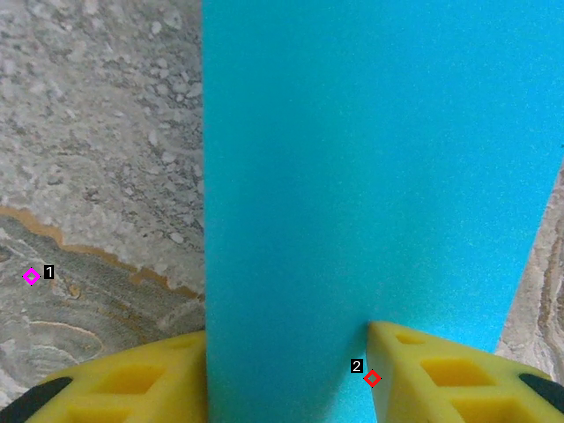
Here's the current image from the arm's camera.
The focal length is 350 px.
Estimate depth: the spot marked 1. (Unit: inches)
Somewhere near 3.0 in.
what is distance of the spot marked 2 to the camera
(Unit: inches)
Roughly 3.5 in from the viewpoint.
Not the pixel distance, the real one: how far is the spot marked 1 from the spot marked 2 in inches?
They're about 3.3 in apart.
